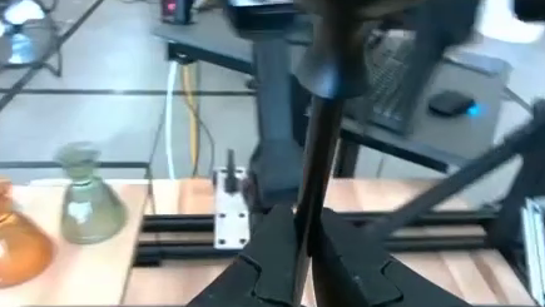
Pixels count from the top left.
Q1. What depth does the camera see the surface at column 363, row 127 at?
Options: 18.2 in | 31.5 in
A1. 31.5 in

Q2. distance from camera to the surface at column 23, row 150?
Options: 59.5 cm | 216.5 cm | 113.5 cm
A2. 216.5 cm

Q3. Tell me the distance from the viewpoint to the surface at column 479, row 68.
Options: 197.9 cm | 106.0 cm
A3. 106.0 cm

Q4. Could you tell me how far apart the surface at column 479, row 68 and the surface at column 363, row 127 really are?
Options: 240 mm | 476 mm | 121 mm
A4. 476 mm

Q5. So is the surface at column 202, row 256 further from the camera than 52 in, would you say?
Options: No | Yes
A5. No

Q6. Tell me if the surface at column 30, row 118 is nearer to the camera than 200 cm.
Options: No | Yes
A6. No

